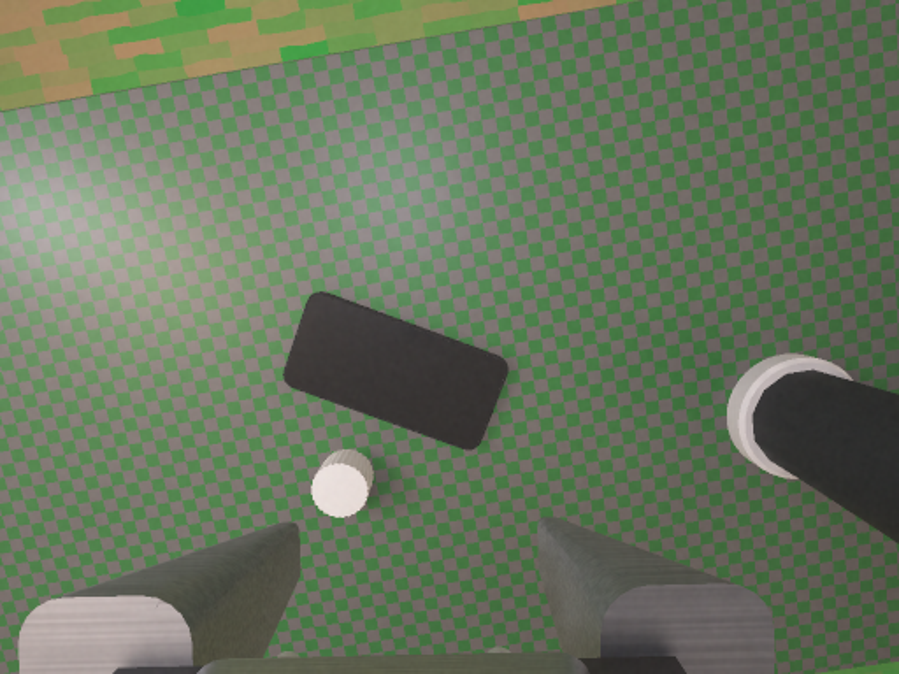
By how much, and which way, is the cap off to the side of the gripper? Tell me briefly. About 6.6 cm to the left.
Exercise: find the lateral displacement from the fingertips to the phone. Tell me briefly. Best guess: 3.1 cm to the left.
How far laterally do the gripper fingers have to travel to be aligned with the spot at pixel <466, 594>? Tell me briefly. 2.3 cm to the right, more or less.
